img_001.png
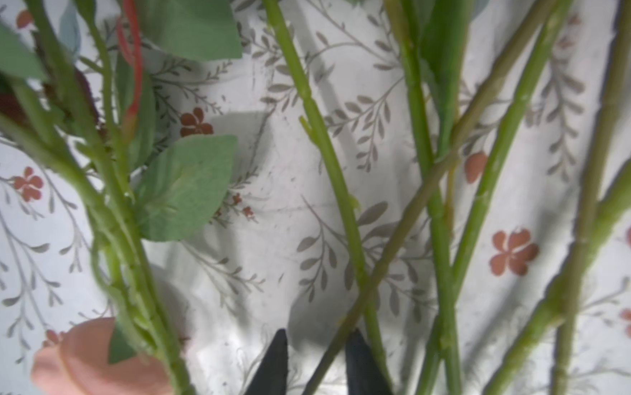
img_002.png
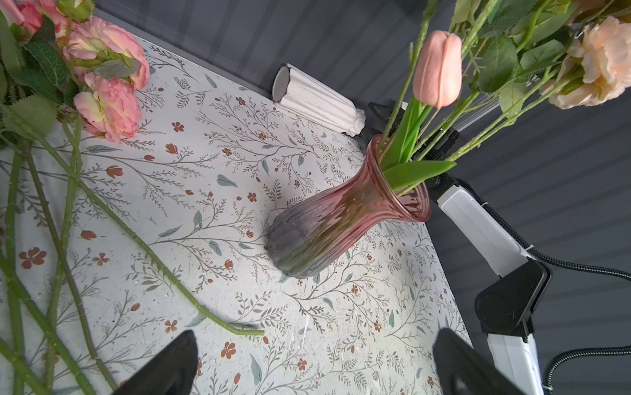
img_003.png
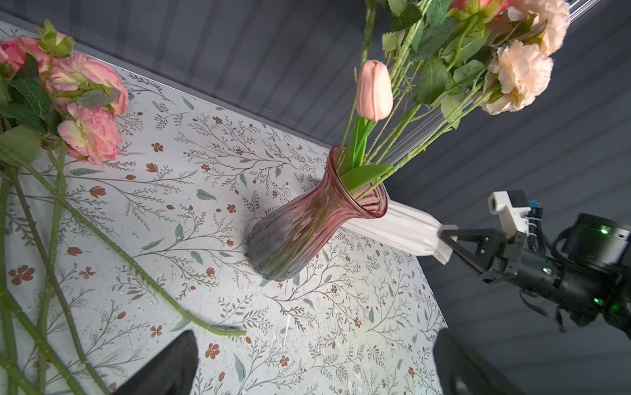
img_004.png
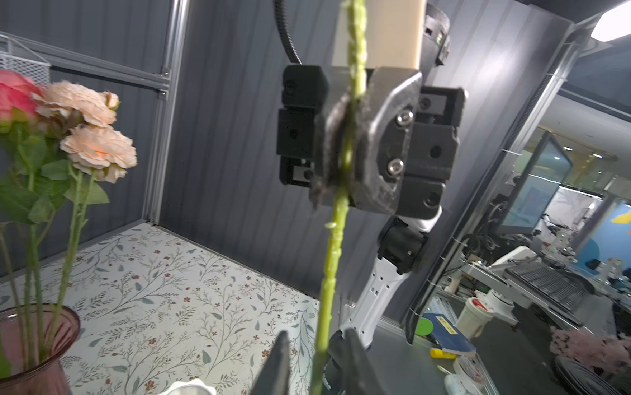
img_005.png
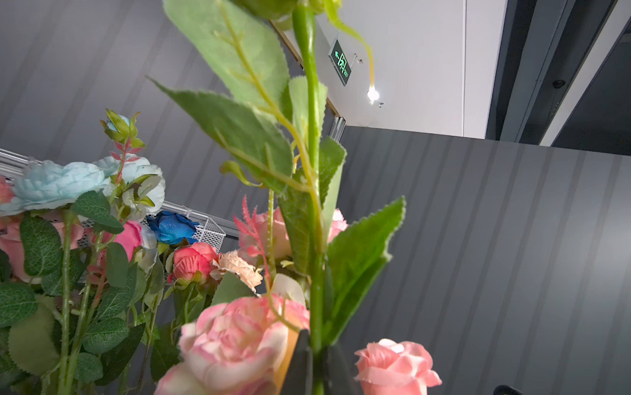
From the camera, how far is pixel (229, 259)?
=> 13.5 inches
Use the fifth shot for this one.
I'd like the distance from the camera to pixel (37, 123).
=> 13.9 inches
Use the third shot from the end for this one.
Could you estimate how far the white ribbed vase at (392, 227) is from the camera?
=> 16.8 inches
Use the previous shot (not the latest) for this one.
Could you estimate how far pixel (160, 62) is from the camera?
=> 29.0 inches
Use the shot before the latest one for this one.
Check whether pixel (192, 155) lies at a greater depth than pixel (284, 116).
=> yep
